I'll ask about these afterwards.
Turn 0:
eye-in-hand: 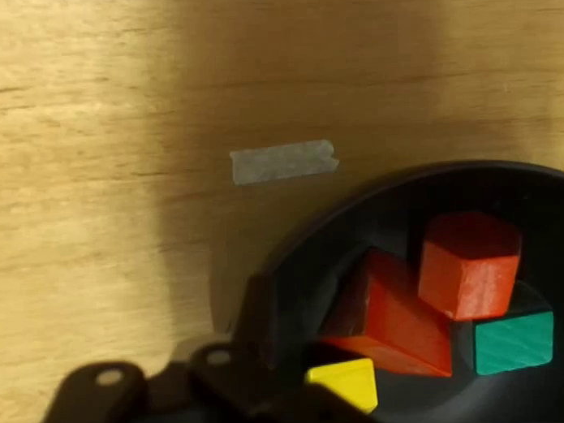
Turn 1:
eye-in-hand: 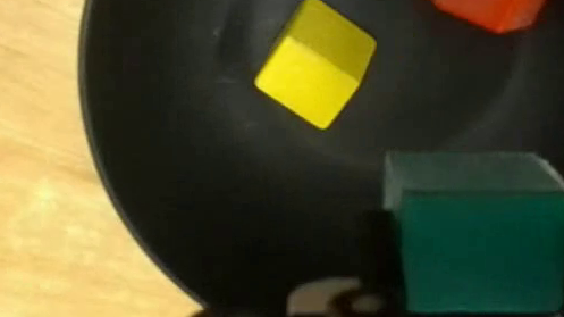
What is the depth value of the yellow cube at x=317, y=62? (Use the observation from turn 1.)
About 25.6cm.
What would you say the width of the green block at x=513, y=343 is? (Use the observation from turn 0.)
About 3.2cm across.
